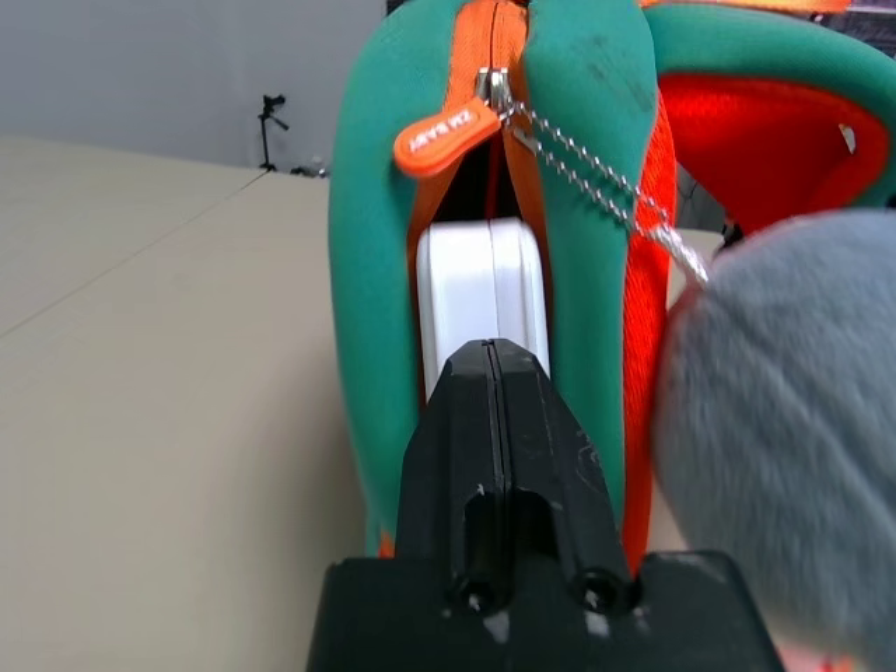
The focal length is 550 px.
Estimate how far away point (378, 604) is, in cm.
6.1
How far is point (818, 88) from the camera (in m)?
0.132
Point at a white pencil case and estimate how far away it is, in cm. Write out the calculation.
Location: (476, 286)
Edges: (419, 311), (543, 301)
Size in pixels = sqrt((543 - 419)**2 + (311 - 301)**2) = 124 px
True size ~ 3.1 cm
Distance = focal length * true size / size in pixels = 550 * 3.1 / 124 = 13.8 cm
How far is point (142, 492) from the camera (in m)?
0.287
